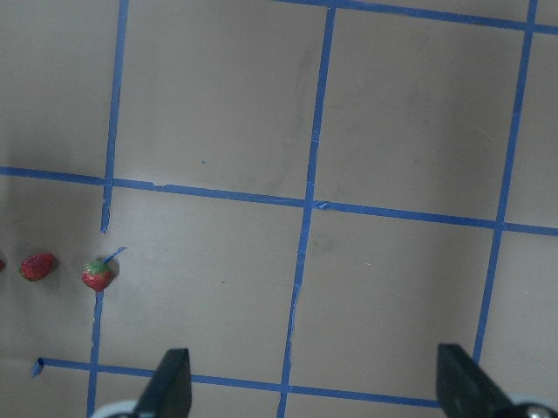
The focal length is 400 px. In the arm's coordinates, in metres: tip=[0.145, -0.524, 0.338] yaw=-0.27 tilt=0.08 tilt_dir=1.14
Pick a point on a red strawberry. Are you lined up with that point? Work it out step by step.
Red strawberry: pixel (36, 267)
Going straight down, the gripper lands at: (289, 249)
Offset right in the picture ~ -0.298 m
Offset up in the picture ~ -0.013 m
Picture right, in the arm's axes = (cos(yaw), sin(yaw)) = (cos(-0.27), sin(-0.27)) = (0.964, -0.267)
Picture up, in the arm's axes = (-sin(yaw), cos(yaw)) = (0.267, 0.964)
Move = offset right * picture right + offset up * picture up = -0.298 * (0.964, -0.267) + (-0.013) * (0.267, 0.964) = (-0.291, 0.067) m
Goal = tip + move = (0.145, -0.524) + (-0.291, 0.067) = (-0.146, -0.457) m
Length of the move = sqrt((-0.291)**2 + 0.067**2) = 0.299 m
Lined up (within 0.02 m)? 0.299 >= 0.02, so no
